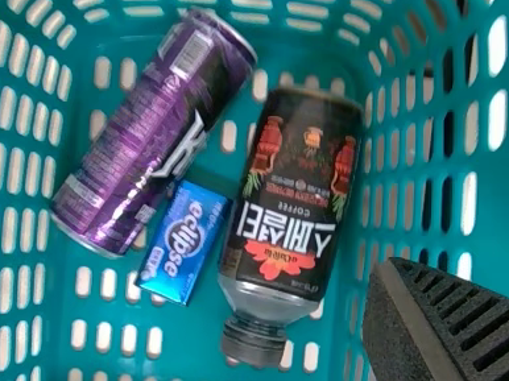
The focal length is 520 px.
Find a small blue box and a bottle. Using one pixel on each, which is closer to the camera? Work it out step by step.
Small blue box: at (193, 222), depth ≈ 33.0 cm
Bottle: at (289, 208), depth ≈ 28.7 cm
Compare the depths: 28.7 < 33.0
Answer: bottle
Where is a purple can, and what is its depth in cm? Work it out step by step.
Pixel: (145, 149)
Edges: (79, 241), (229, 26)
Size in the image = √((229 - 79)² + (241 - 26)²) = 262 px
True size ≈ 15.0 cm
Depth = focal length × true size / size in the image = 520 × 15.0 / 262 = 29.8 cm
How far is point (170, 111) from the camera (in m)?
0.294
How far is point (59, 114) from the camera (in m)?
0.329
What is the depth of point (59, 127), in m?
0.331
